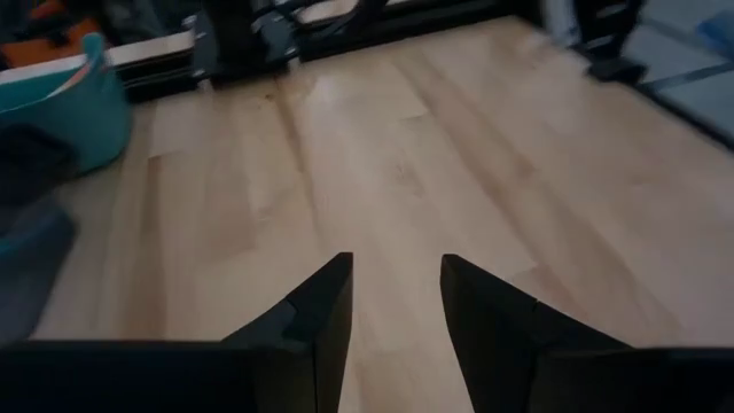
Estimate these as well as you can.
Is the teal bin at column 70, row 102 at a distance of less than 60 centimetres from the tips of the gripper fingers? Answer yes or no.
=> Yes.
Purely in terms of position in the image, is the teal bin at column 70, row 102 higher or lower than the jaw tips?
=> Higher.
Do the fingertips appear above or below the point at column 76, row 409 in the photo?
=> Above.
